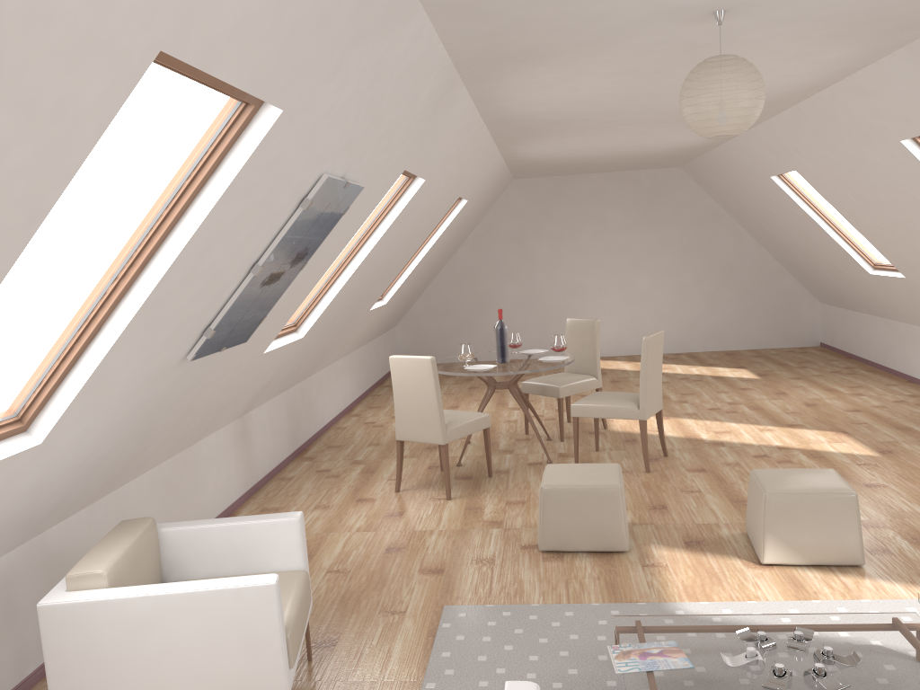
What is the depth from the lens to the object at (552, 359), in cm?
632.9
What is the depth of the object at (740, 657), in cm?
284.0
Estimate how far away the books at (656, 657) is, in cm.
292.0
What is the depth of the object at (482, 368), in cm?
613.1
